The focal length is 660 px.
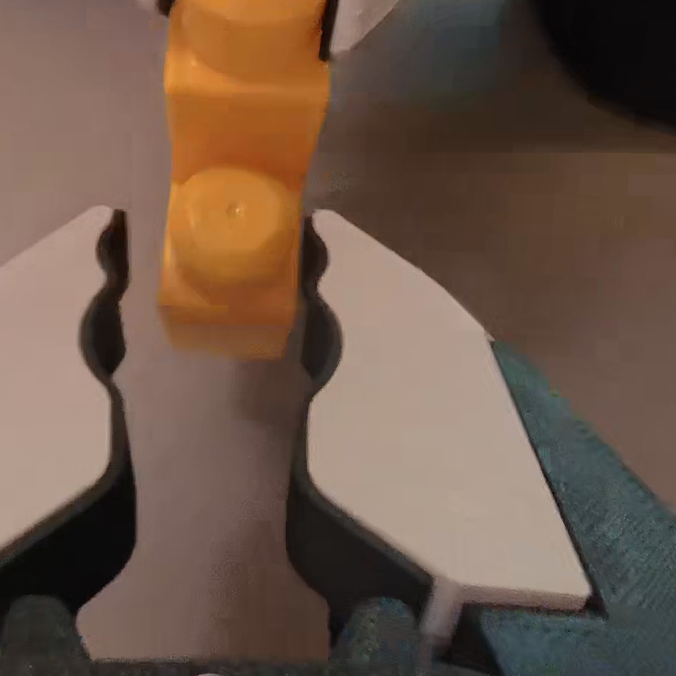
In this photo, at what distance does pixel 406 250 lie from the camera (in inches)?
9.57

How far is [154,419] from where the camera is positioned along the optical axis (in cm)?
20.8

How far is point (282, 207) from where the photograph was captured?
132 millimetres

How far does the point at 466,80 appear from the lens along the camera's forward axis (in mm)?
273

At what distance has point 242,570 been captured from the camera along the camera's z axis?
0.200 meters

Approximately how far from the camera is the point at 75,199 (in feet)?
0.743
